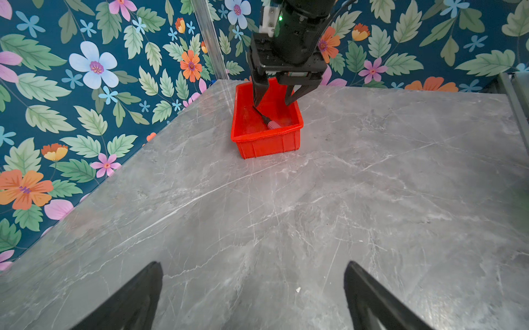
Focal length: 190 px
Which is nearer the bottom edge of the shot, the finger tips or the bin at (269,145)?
The finger tips are closer to the bottom edge than the bin at (269,145).
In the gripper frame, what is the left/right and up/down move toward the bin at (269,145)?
It's 0.020 m right and 0.041 m down in the gripper's frame.
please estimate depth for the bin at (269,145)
The bin at (269,145) sits about 0.352 m away.
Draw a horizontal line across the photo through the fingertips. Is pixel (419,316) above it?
No.
